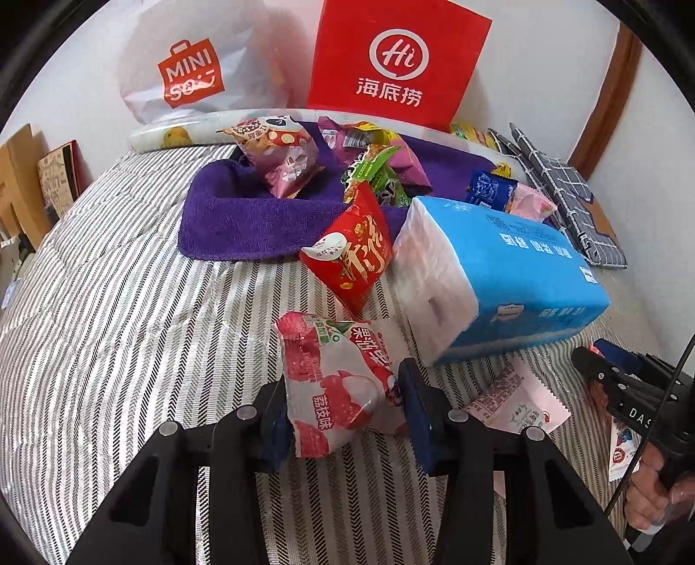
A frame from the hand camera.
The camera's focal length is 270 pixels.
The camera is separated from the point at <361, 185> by 14.6 cm.
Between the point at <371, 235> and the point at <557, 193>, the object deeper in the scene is the point at <557, 193>.
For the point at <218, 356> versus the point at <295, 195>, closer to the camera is the point at <218, 356>.
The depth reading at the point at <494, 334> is 12.1 cm.
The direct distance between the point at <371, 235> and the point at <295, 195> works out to 9.3 cm.
